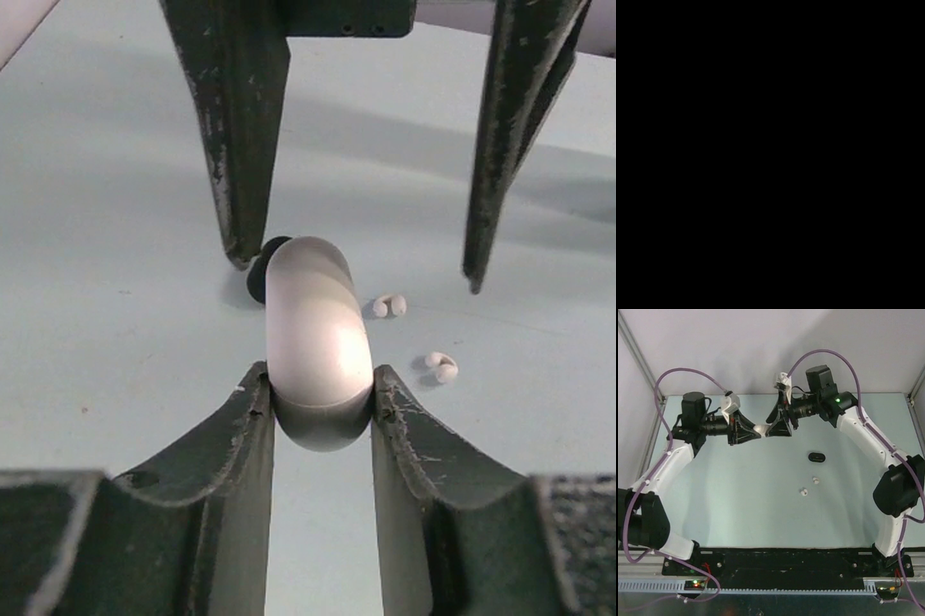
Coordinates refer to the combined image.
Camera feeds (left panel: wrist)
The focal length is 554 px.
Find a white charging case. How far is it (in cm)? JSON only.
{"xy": [313, 327], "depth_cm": 12.6}
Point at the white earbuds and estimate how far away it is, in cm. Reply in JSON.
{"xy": [388, 307], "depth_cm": 47.2}
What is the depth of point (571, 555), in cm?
3.2
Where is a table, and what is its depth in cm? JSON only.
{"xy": [44, 322], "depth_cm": 44.1}
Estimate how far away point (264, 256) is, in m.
0.458
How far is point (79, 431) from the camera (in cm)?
39.7
